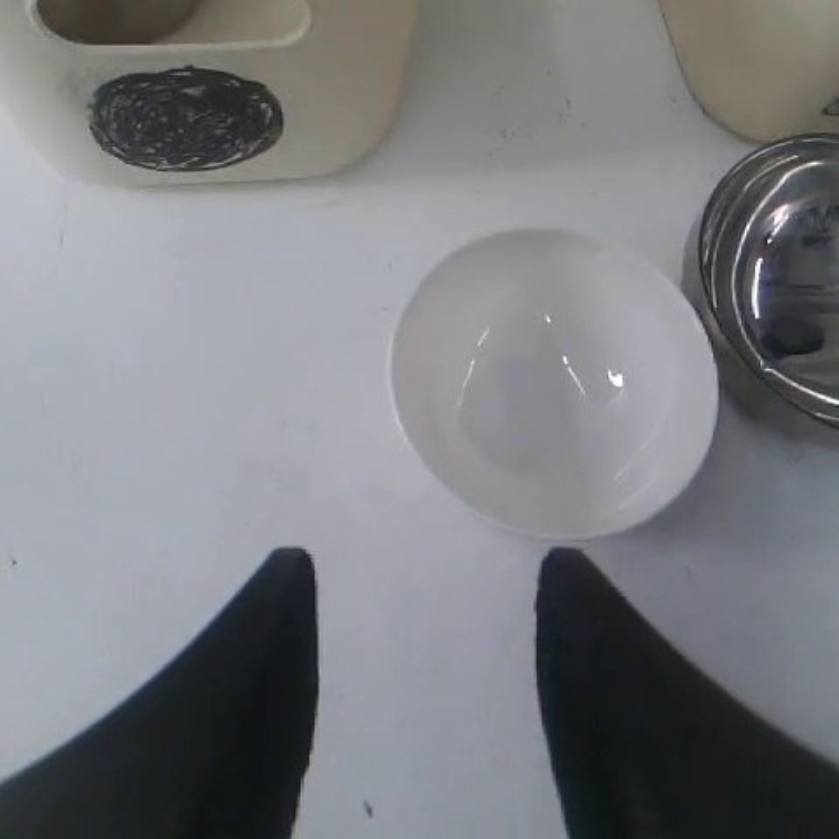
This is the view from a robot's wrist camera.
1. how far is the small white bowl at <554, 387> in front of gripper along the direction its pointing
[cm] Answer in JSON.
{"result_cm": 21.7}
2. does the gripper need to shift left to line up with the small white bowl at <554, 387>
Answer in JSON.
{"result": false}
